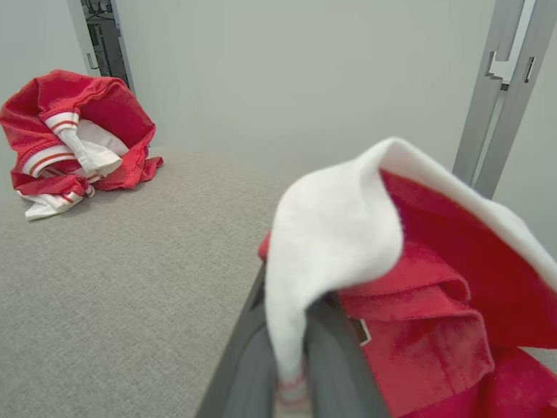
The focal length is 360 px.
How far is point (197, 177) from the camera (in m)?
0.484
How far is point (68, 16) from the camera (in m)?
0.778
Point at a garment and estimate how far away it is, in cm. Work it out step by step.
Location: (79, 126)
Edges: (17, 155), (143, 112)
Size in pixels = sqrt((143 - 17)^2 + (155 - 112)^2) = 133 px
Physical size: about 15.7 cm
Distance from the camera = focal length * physical size / size in pixels = 360 * 15.7 / 133 = 42.5 cm
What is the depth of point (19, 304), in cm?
29.6
